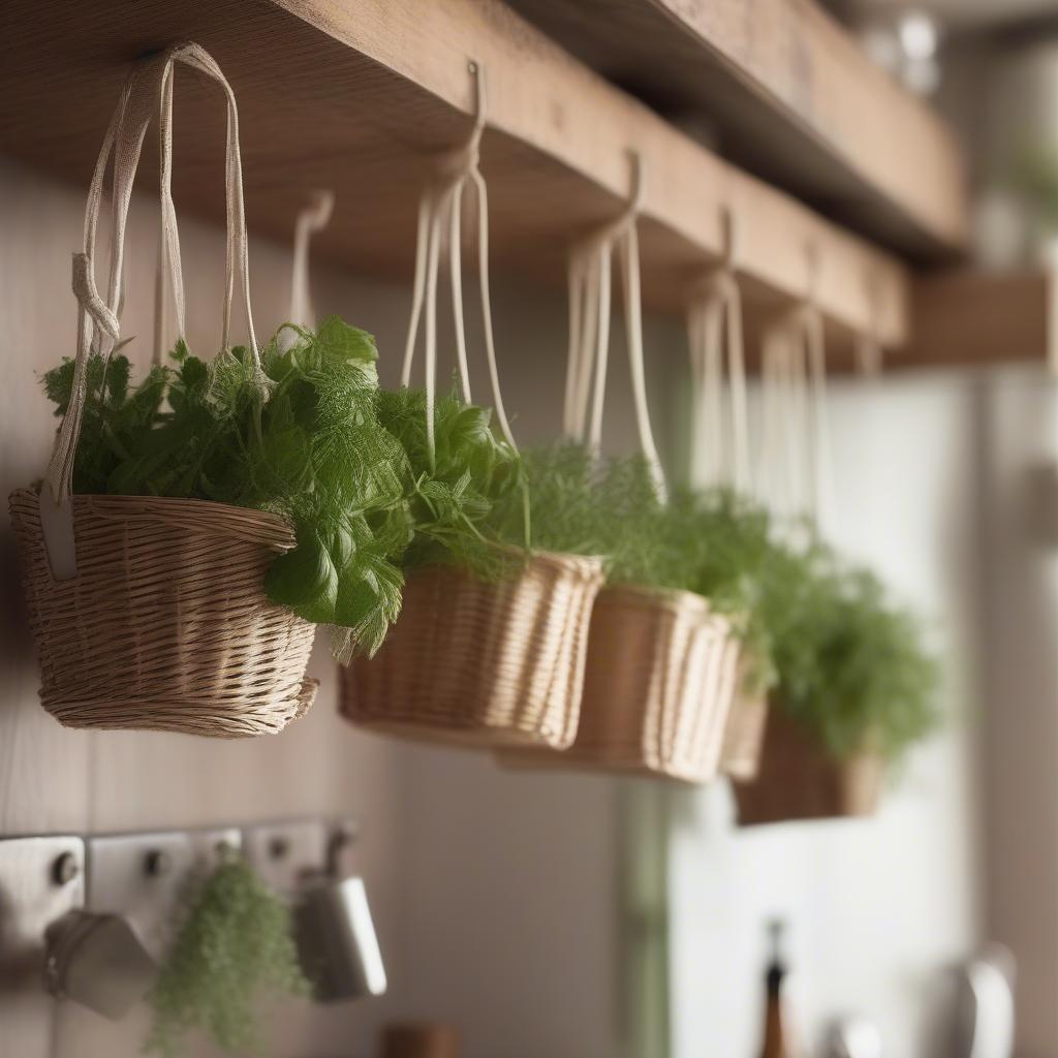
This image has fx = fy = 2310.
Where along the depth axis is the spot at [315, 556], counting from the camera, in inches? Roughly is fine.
about 50 inches
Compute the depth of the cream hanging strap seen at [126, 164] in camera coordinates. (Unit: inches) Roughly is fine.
about 52 inches
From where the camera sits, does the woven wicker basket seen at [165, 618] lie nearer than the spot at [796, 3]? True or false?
true
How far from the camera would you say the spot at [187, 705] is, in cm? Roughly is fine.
about 127 centimeters
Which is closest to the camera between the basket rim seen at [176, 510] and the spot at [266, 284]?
the basket rim seen at [176, 510]
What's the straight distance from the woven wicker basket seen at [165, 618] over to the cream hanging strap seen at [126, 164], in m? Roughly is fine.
about 0.27 meters
